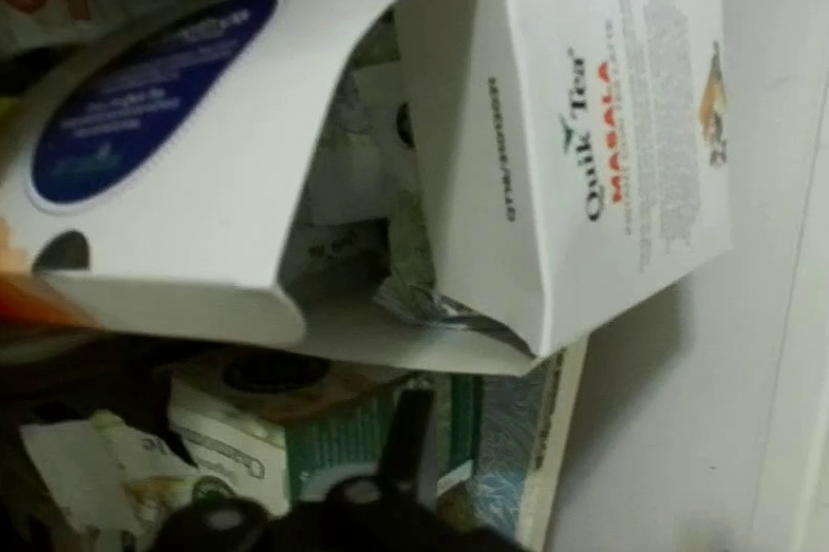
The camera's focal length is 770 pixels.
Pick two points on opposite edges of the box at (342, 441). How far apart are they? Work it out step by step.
Actual size ≈ 13.3 cm
Endpoints: (169, 419), (475, 458)
Apparent size = √((475 - 169)² + (458 - 419)²) = 308 px
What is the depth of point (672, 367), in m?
0.409
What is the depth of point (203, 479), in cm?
30.7
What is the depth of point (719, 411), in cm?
39.9
